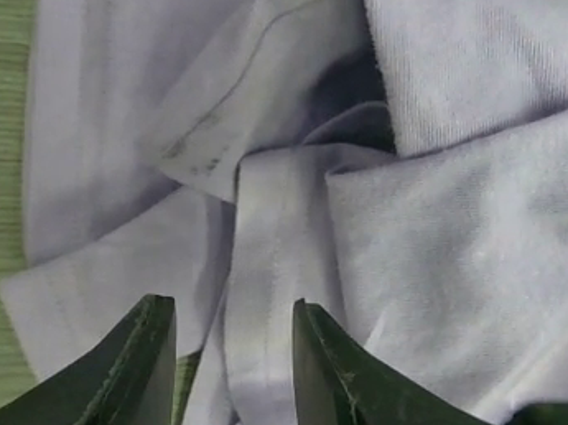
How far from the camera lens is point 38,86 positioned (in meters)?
0.174

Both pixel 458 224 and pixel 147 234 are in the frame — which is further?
pixel 147 234

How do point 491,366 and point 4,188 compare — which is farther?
point 4,188

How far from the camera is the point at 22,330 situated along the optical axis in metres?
0.168

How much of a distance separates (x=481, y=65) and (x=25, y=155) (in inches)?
4.74

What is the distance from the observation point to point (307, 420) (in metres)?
0.112

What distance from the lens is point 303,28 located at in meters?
0.153

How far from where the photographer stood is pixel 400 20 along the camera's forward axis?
0.384 feet

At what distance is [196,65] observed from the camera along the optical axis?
5.88 inches

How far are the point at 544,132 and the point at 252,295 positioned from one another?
0.088m

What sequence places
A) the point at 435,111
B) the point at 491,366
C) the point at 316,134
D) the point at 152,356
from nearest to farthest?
1. the point at 152,356
2. the point at 435,111
3. the point at 491,366
4. the point at 316,134

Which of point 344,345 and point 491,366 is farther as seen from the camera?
point 491,366

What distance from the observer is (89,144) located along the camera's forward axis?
180mm

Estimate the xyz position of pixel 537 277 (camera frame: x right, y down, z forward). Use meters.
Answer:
(0.056, 0.014, 0.145)

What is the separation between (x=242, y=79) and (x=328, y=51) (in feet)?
0.079

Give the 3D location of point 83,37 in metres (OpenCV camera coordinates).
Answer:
(-0.055, -0.048, 0.177)

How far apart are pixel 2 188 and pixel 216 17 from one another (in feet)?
0.256

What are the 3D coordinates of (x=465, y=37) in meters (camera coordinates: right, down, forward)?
(0.034, -0.033, 0.124)

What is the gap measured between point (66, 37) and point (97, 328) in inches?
3.18

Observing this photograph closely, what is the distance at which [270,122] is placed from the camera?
0.166m

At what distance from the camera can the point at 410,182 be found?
5.44 inches

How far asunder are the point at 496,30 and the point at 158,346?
0.086m

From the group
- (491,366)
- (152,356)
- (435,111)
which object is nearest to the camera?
(152,356)
